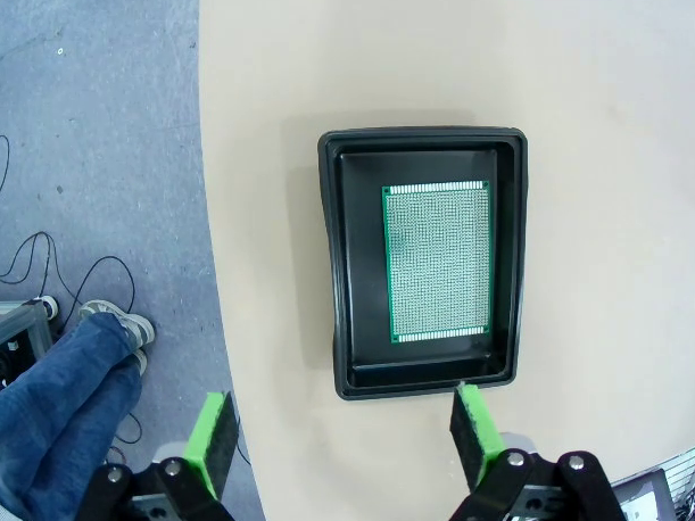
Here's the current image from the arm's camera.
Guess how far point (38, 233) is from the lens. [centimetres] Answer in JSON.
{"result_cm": 112.3}
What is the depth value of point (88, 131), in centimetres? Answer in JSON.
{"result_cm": 105.6}
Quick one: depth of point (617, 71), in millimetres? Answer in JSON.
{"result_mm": 267}
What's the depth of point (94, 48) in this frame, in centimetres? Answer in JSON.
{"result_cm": 99.1}
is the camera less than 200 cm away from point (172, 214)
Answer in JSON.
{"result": true}
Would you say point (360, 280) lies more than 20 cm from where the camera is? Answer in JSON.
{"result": true}
